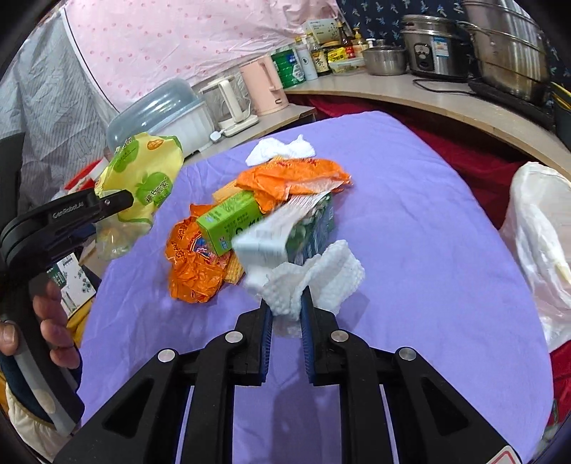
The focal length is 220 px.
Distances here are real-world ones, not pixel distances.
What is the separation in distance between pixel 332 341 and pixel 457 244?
0.20m

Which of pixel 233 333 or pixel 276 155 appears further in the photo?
pixel 276 155

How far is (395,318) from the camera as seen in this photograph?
16.2 centimetres

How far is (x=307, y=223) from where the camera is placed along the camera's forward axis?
183 mm

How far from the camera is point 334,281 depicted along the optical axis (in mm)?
118

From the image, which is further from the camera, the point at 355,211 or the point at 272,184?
the point at 355,211

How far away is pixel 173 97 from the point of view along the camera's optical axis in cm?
59.4

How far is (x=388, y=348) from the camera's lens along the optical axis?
14.8cm

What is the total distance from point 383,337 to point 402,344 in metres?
0.02

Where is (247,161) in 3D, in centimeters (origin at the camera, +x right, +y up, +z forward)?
(-7.8, 15.6, 41.6)

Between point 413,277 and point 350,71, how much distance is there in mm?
925

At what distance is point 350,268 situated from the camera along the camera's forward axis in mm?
124

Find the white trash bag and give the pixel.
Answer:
[539,232]

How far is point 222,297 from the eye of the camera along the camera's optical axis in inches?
8.92

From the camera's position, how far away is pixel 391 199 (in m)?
0.25

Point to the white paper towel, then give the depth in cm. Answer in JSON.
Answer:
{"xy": [314, 275], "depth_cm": 11.4}

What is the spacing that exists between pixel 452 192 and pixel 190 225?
35.2 centimetres

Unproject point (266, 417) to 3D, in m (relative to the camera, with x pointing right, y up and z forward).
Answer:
(-0.017, -0.143, 0.136)

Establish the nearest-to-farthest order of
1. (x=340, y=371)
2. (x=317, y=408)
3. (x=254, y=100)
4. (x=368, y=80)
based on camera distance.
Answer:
1. (x=340, y=371)
2. (x=317, y=408)
3. (x=368, y=80)
4. (x=254, y=100)

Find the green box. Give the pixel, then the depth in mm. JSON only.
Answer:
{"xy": [232, 221], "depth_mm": 215}

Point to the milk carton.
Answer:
[303,228]

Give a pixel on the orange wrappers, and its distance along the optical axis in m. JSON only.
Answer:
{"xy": [196, 264], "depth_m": 0.232}
